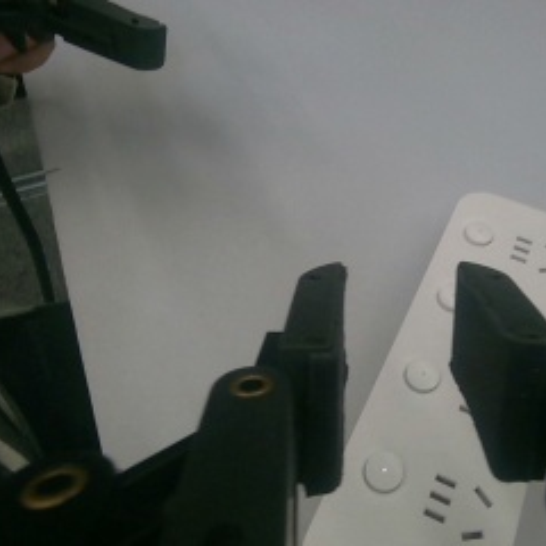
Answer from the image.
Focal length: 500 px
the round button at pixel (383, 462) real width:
1.4 cm
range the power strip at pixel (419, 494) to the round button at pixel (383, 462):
1.7 cm
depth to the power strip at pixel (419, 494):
18.0 cm
